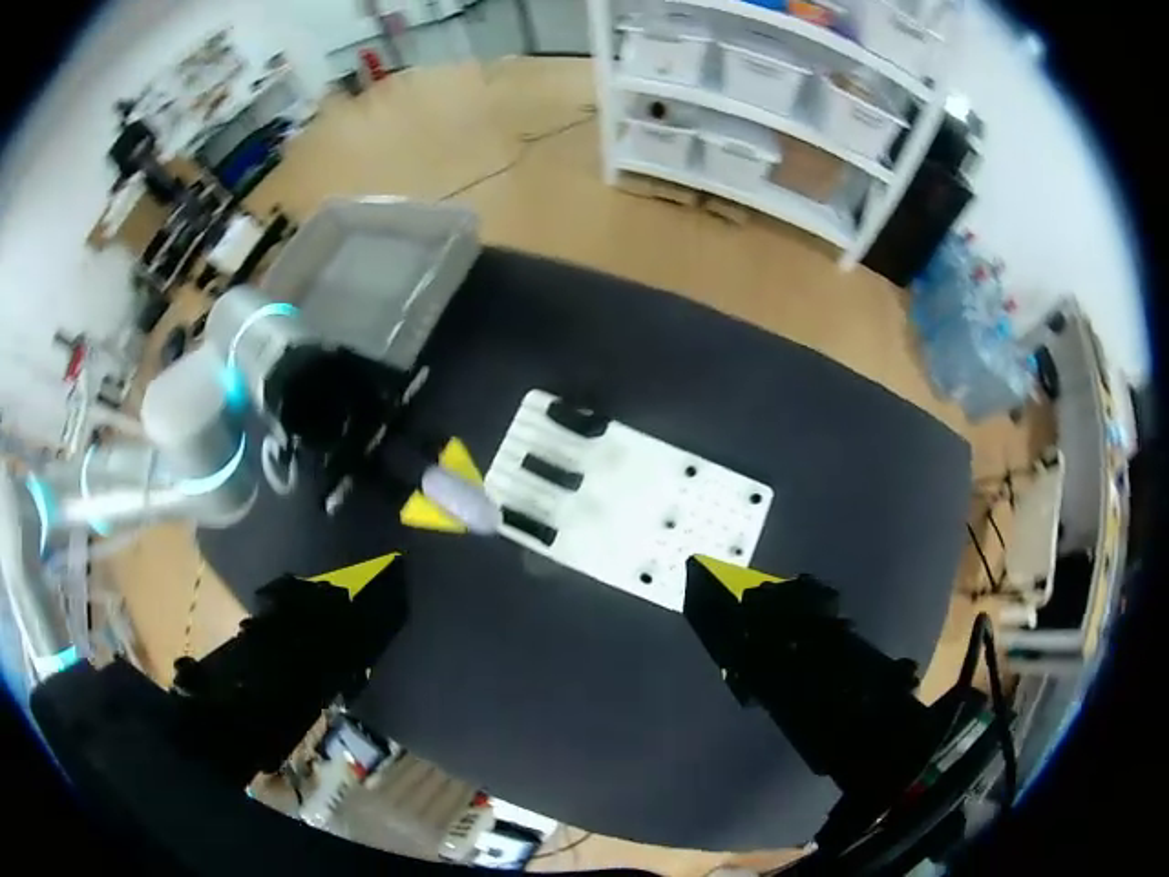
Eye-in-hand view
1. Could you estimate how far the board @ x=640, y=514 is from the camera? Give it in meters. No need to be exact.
0.38 m
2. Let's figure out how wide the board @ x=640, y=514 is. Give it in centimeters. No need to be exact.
16 cm
